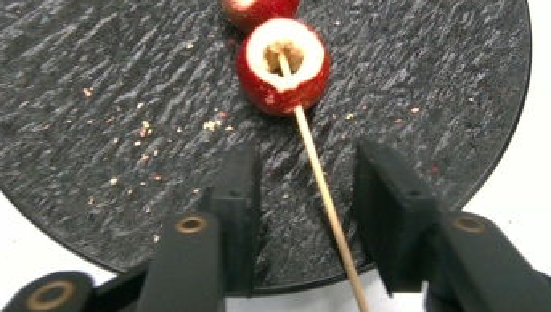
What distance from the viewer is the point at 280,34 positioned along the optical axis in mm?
113

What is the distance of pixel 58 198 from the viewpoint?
0.106 meters

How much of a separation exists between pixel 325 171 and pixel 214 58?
0.199 ft

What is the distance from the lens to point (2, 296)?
0.386ft

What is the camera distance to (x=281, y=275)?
3.98 inches

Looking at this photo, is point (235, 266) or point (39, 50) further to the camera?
point (39, 50)

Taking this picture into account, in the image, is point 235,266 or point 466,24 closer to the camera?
point 235,266

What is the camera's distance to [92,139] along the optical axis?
11.7 cm

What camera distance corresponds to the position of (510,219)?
0.425 ft

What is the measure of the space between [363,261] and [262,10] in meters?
0.089

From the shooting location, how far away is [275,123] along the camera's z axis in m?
0.126

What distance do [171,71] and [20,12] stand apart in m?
0.060

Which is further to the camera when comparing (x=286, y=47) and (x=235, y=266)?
(x=286, y=47)

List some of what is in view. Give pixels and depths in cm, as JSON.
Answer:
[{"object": "red hollowed fruit", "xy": [281, 66], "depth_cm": 11.6}, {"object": "round black plate", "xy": [52, 76], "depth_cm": 12.2}, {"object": "wooden skewer", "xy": [330, 205], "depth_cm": 10.4}]

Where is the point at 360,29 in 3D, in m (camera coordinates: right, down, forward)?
(0.034, -0.050, 0.138)

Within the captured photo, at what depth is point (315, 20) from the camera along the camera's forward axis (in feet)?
0.460

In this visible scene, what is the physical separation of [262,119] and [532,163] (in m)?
0.106

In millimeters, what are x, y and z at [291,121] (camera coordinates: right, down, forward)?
(6, -13, 126)
